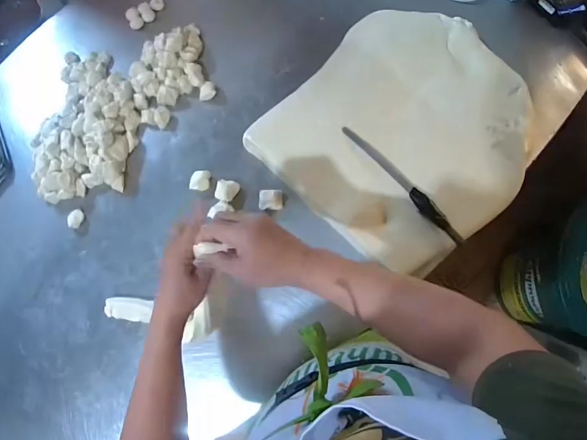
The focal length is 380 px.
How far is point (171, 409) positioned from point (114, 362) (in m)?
0.287

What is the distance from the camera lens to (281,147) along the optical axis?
67.7 centimetres

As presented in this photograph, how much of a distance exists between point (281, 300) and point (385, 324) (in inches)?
11.01

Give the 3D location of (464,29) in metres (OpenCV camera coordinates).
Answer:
(0.405, -0.433, 0.729)

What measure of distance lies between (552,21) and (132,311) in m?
1.267

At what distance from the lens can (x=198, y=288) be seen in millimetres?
488

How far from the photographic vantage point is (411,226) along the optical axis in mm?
639

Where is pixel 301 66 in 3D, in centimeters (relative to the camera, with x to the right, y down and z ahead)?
(2.1, -33.0, 77.0)

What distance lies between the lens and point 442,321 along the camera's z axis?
372 millimetres

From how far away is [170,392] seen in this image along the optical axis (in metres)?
0.422

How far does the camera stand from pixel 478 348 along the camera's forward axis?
36.0 cm

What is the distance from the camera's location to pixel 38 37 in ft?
2.714

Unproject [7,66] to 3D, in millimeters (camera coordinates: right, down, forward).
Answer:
(-845, -447, 811)

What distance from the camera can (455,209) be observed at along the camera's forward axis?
24.86 inches

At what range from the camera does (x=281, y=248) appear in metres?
0.438
